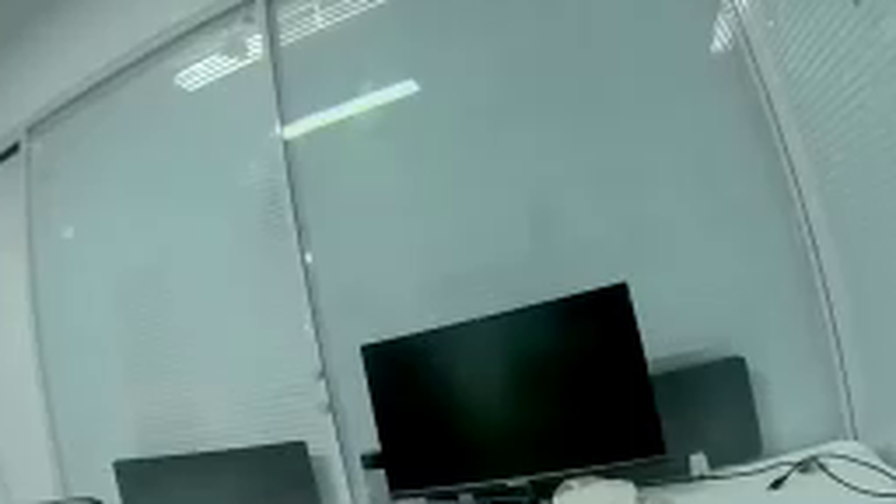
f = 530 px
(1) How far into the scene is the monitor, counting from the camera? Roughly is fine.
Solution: Approximately 1086 mm.
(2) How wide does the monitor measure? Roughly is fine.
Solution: Approximately 348 mm.
